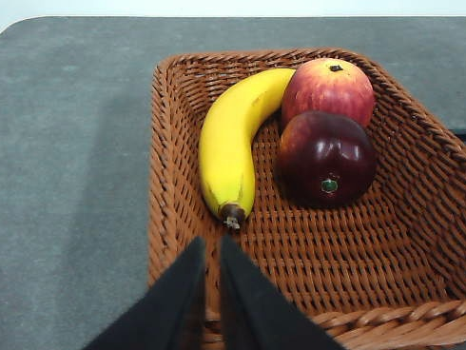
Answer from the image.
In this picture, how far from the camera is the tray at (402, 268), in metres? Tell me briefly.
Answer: Roughly 0.259 metres.
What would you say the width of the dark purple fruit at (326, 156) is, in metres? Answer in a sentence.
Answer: I'd put it at 0.063 metres.
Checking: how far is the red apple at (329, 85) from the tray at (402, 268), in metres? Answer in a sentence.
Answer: I'd say 0.136 metres.
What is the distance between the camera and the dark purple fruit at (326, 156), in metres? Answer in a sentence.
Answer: The dark purple fruit at (326, 156) sits about 0.274 metres away.
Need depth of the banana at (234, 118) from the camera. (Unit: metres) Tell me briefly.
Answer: Somewhere near 0.320 metres.
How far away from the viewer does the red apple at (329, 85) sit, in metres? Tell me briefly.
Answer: About 0.320 metres from the camera.
